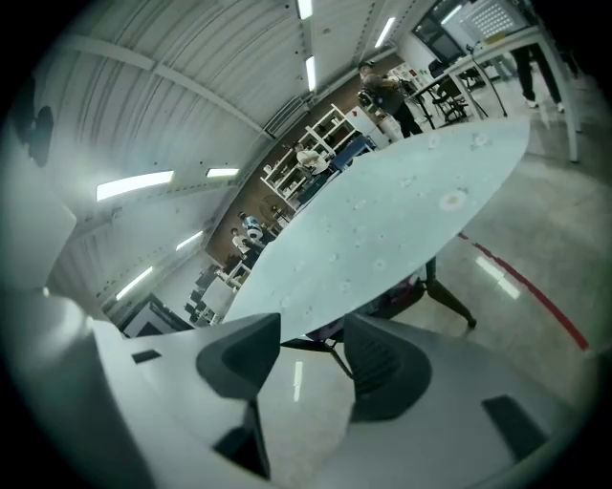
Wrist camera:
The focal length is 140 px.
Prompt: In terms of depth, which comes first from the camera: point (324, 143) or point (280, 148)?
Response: Point (324, 143)

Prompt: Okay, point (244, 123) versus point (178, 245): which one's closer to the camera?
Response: Point (244, 123)

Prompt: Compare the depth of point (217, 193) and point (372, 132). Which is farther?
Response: Point (217, 193)

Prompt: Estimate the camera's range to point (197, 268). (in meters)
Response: About 5.00 m

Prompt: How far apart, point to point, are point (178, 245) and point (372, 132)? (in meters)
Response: About 6.60 m

